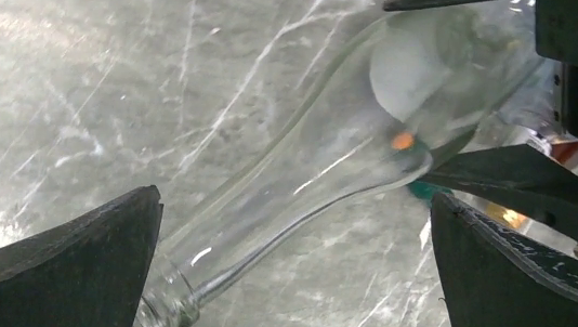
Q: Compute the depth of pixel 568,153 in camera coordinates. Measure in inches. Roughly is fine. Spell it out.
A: twelve inches
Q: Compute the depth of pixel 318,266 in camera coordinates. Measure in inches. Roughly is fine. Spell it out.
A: thirteen inches
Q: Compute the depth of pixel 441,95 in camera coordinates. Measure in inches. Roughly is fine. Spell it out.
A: nine inches
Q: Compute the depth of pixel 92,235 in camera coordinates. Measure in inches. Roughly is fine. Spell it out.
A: four inches
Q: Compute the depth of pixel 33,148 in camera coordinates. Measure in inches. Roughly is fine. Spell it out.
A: ten inches
